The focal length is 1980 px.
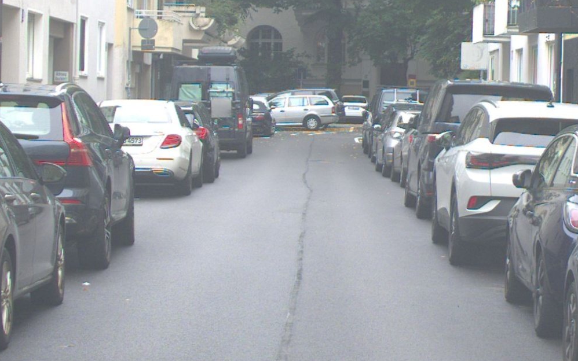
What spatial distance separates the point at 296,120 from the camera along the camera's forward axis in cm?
7974

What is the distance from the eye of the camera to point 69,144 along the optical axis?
1693 centimetres

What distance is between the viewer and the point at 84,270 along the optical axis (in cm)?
1495

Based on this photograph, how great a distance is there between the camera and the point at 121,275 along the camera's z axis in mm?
17066

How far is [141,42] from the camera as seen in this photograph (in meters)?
56.5

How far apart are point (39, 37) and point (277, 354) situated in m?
29.3

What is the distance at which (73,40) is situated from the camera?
48.2 metres

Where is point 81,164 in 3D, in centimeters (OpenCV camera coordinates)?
(-177, -14, 1704)

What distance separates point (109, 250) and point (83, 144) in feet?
3.31

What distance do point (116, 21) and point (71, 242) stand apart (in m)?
38.6

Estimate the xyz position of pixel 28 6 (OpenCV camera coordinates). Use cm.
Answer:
(-527, -351, 4033)

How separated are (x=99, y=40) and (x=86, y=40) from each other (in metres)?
0.56

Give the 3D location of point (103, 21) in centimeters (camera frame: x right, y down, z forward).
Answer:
(-475, -407, 5094)

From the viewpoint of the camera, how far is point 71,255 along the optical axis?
1445cm

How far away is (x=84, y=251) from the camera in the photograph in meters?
17.6

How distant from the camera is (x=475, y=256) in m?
18.9
